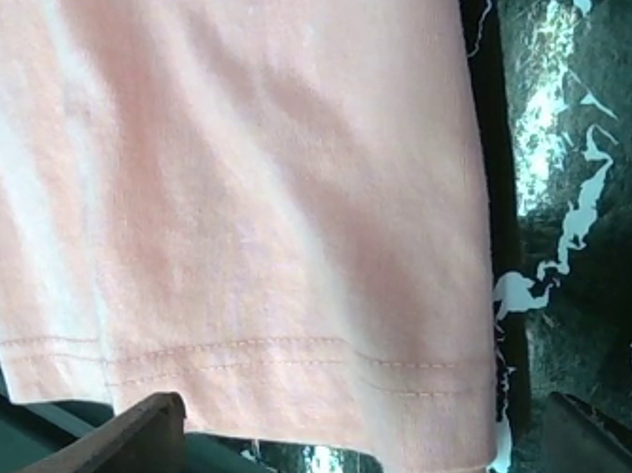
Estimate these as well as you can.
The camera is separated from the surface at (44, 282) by 26.3 cm.
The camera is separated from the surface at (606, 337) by 14.9 cm.
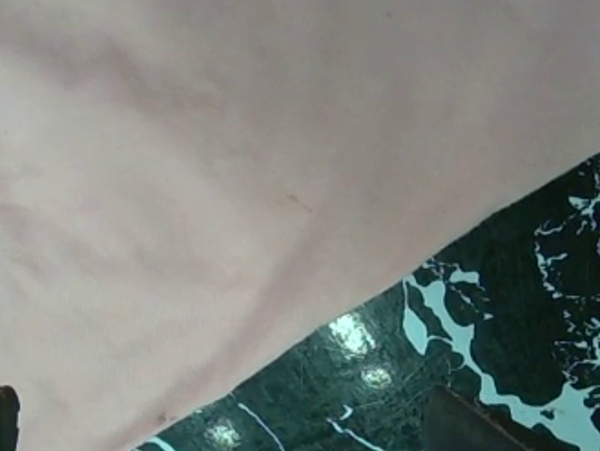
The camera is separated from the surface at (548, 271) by 20.0 cm.
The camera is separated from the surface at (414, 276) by 20.9 cm.
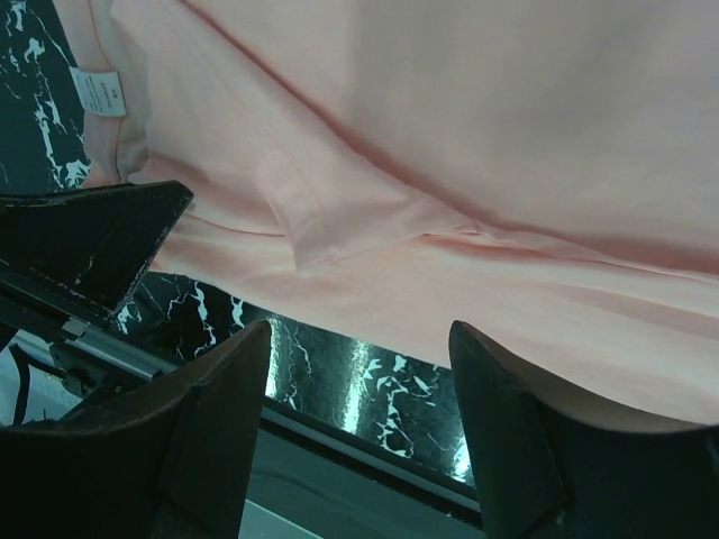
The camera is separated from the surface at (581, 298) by 21.3 cm.
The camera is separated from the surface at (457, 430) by 29.2 cm.
